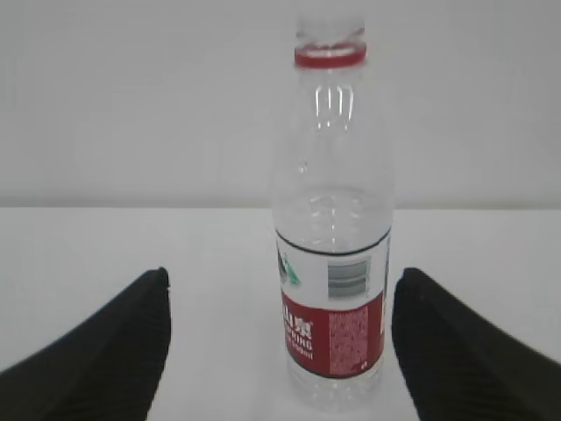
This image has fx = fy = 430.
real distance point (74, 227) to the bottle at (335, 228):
37.5 centimetres.
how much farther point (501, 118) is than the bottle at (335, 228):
21.2 centimetres.
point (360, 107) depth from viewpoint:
43.0 centimetres.
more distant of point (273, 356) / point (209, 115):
Point (209, 115).
